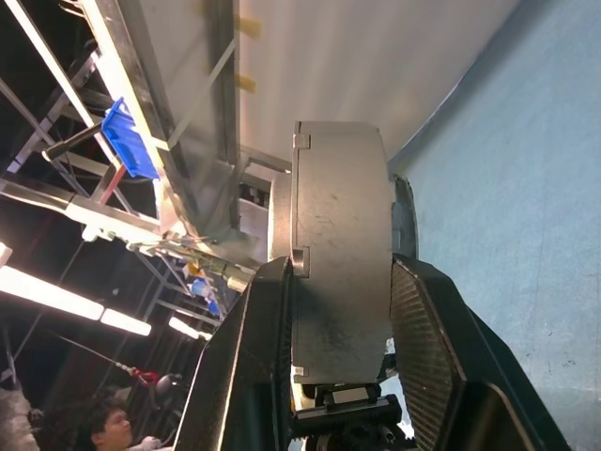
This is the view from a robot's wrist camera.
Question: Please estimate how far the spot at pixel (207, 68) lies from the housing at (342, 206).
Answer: 64.5 cm

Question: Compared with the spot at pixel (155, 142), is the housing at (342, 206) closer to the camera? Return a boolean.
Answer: true

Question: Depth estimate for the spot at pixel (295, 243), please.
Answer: 9.6 cm

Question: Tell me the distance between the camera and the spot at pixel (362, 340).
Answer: 9.7 cm

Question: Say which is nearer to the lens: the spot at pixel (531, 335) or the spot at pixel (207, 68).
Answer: the spot at pixel (531, 335)

